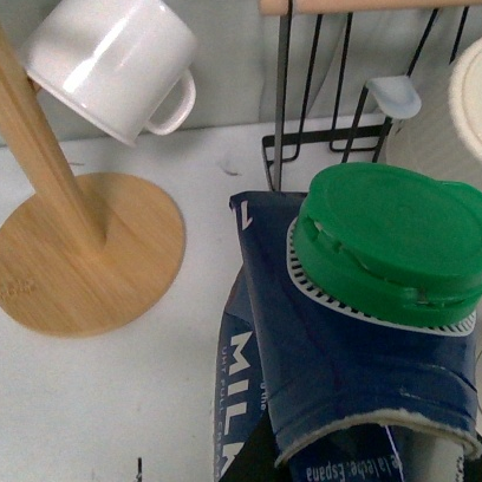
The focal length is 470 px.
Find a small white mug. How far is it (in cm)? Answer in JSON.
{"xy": [112, 49], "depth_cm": 21.8}
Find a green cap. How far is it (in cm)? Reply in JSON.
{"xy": [397, 229], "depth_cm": 7.1}
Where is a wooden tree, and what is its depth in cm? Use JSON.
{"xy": [84, 258], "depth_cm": 30.8}
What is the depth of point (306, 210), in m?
0.074
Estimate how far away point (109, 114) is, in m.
0.224
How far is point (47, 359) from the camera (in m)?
0.281
